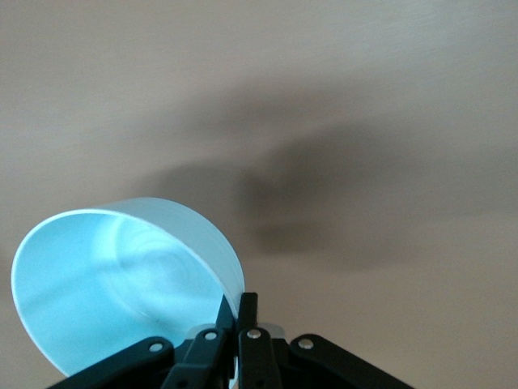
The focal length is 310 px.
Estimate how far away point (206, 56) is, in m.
0.228
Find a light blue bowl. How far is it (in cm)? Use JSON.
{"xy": [110, 275], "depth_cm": 17.5}
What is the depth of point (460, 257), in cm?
23.5
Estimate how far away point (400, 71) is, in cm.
20.2
